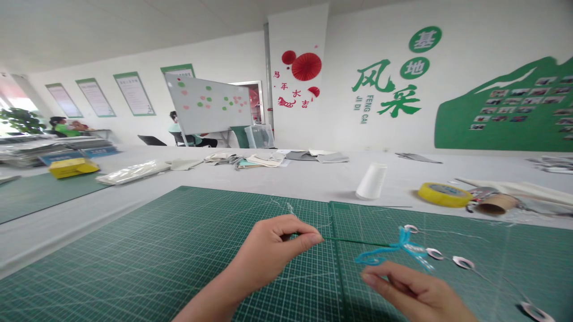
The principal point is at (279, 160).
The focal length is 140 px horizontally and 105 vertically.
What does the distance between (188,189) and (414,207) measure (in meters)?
0.844

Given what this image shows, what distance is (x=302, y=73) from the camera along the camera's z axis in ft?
7.330

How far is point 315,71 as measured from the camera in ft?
7.177

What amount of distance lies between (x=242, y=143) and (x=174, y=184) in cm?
213.6

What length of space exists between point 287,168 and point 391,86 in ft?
9.973

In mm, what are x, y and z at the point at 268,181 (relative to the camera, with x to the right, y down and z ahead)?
(-48, 128, 630)

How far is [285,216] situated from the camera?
0.209 meters

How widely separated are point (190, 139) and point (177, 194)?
3325mm

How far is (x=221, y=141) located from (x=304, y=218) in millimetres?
4536

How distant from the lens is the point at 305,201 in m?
0.468

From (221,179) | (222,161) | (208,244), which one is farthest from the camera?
(222,161)

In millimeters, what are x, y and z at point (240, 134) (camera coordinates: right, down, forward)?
(-738, -658, 2650)

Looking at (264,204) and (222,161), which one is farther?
(222,161)

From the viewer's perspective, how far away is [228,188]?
23.23 inches

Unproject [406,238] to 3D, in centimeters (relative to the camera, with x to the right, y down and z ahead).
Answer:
(12.8, 10.4, 13.9)

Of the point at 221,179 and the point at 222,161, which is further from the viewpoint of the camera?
the point at 222,161

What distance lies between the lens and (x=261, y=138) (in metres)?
2.756

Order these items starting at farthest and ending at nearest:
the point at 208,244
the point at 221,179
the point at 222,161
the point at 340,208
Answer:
the point at 222,161 > the point at 221,179 > the point at 340,208 > the point at 208,244

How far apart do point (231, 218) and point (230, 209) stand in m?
0.047

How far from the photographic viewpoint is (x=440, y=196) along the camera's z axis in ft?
1.502

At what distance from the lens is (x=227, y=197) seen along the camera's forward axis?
0.521 metres

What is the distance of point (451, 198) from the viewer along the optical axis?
446mm

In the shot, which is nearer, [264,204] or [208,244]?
[208,244]
